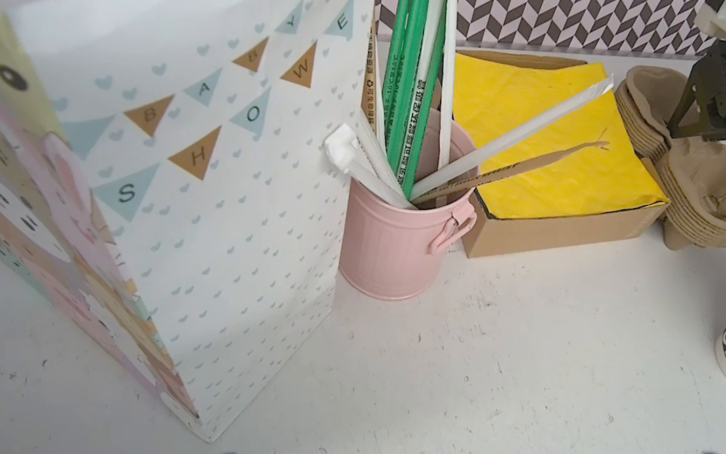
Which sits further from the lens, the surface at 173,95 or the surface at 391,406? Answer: the surface at 391,406
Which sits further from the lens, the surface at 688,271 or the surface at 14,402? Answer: the surface at 688,271
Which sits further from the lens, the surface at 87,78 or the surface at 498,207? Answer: the surface at 498,207
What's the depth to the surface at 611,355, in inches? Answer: 14.2 in
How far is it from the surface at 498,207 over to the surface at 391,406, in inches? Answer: 7.0 in
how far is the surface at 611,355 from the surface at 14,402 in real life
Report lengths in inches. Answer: 16.6 in
